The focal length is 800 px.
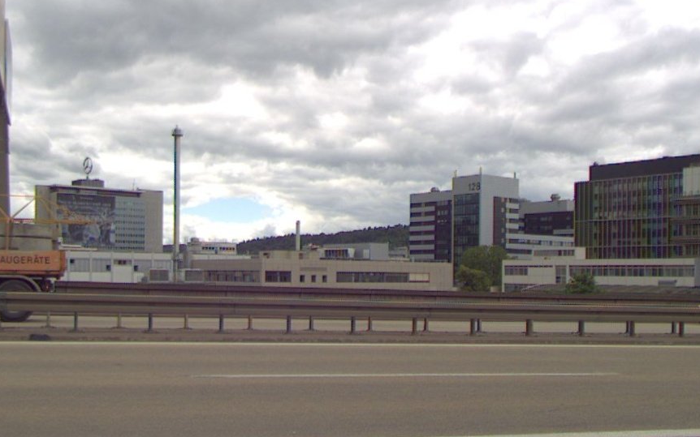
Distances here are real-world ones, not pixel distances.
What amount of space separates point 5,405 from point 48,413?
0.60 meters

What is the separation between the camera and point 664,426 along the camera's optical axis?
7.75 metres

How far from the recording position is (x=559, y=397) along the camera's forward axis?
363 inches

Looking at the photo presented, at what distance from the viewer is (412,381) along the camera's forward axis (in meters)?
9.72

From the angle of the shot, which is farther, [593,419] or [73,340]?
[73,340]

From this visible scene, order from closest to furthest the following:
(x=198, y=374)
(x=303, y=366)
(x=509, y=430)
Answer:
(x=509, y=430), (x=198, y=374), (x=303, y=366)

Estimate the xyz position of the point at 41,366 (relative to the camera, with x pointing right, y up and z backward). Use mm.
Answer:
(-3812, -1765, -9484)

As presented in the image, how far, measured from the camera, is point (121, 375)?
9.26 m

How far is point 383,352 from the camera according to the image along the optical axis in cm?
1258

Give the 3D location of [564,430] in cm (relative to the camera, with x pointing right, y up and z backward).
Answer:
(192, -185, -736)

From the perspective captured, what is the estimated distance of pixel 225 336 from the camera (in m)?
13.9

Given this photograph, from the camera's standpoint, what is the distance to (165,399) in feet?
26.0

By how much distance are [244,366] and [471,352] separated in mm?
4363

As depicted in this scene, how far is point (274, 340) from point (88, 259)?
357 inches

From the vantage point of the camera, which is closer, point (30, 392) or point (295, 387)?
point (30, 392)

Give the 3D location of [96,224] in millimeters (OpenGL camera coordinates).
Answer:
(-7252, -176, -22210)

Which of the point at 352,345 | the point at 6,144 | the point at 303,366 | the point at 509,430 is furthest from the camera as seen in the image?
the point at 6,144

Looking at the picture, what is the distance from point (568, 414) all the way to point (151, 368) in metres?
4.96

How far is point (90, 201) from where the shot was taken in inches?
871

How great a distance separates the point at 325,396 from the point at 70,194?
51.0ft

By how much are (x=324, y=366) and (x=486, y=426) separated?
11.9 feet

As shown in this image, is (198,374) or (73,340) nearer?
(198,374)

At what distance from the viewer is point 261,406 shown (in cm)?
782
